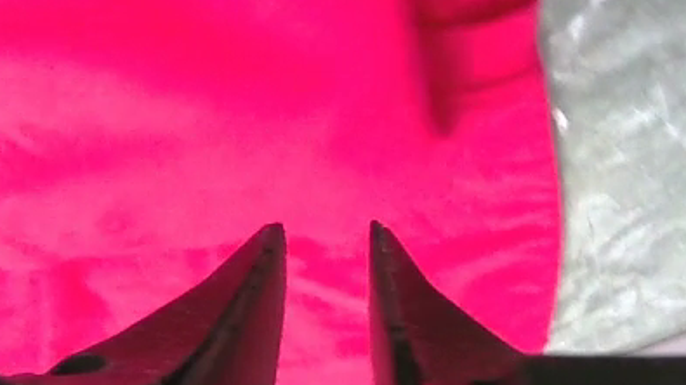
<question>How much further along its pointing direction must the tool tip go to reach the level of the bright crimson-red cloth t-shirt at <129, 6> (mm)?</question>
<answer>80 mm</answer>
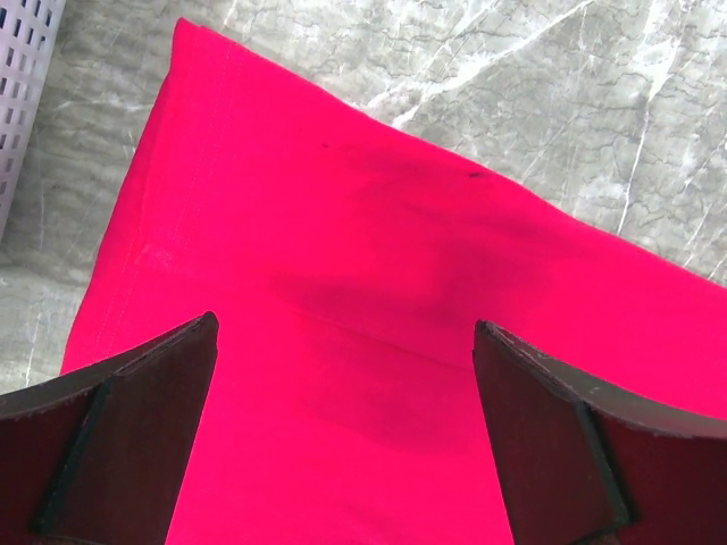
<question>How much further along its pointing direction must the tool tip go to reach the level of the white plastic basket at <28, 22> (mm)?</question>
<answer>105 mm</answer>
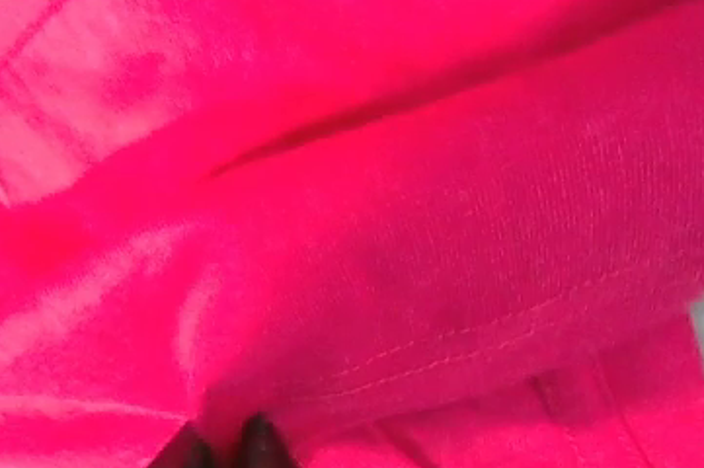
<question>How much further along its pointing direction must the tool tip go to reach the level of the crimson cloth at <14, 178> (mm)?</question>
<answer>31 mm</answer>
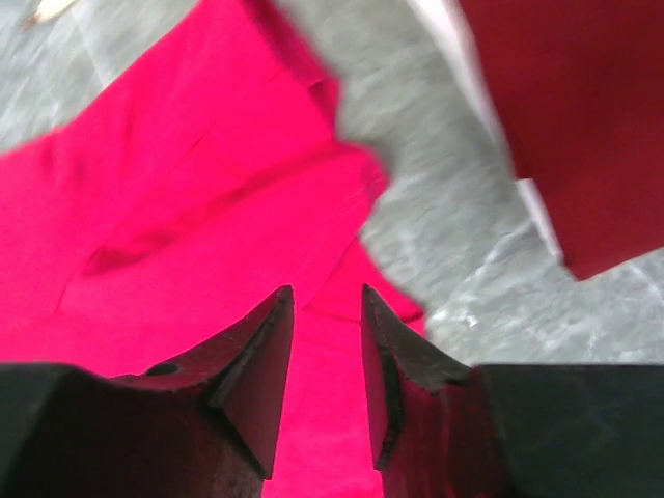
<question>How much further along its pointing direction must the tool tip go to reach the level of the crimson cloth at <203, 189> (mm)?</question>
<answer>95 mm</answer>
